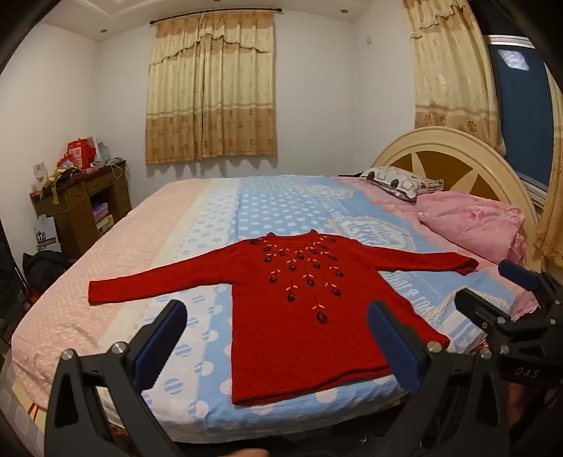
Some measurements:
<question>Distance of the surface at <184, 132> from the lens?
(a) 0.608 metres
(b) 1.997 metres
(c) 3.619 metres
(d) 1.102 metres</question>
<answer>b</answer>
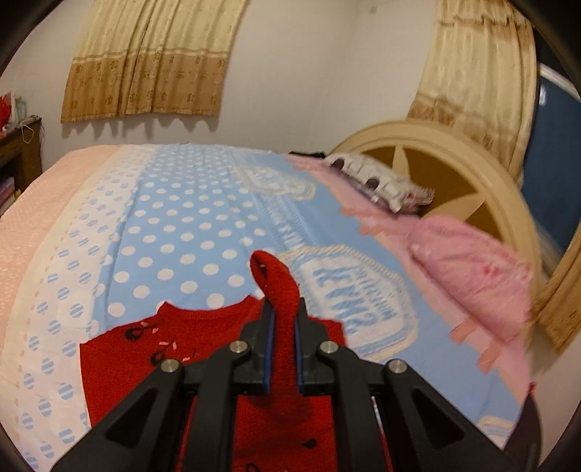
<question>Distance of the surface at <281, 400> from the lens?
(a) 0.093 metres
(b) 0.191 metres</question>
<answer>a</answer>
